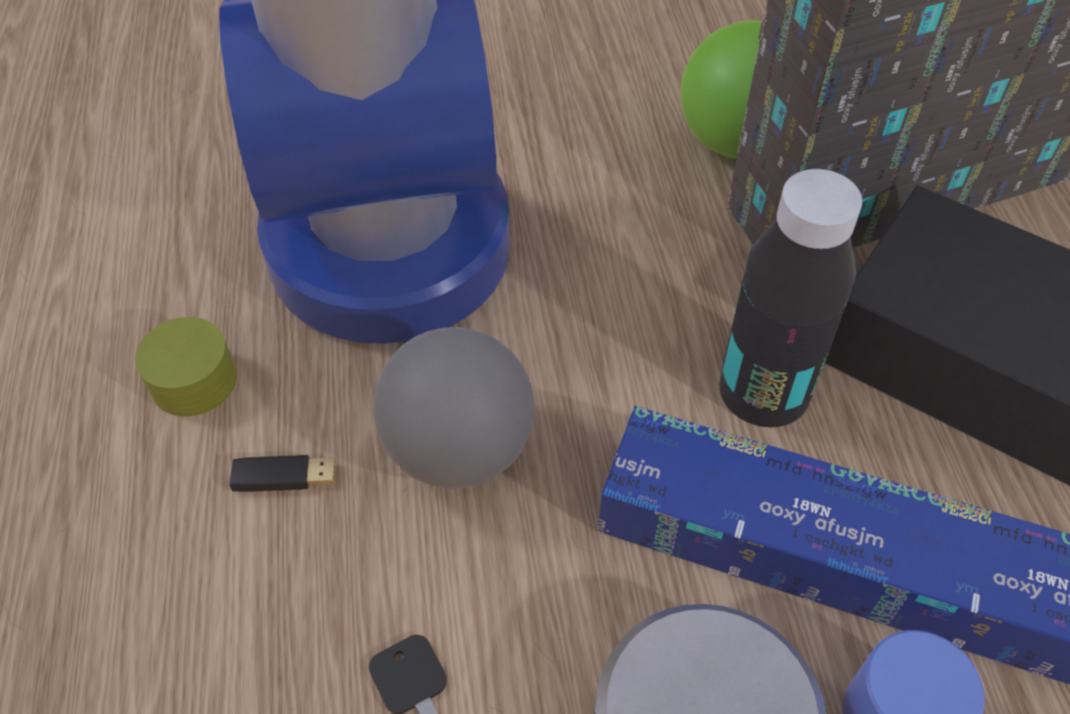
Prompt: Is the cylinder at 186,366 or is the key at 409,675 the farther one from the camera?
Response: the cylinder

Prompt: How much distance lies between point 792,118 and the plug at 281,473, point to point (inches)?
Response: ~11.2 inches

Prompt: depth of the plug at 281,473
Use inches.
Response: ~18.6 inches

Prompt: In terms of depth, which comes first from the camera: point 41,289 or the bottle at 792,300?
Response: the bottle at 792,300

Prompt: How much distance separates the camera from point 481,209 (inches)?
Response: ~20.9 inches

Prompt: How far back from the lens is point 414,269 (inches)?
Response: ~20.0 inches

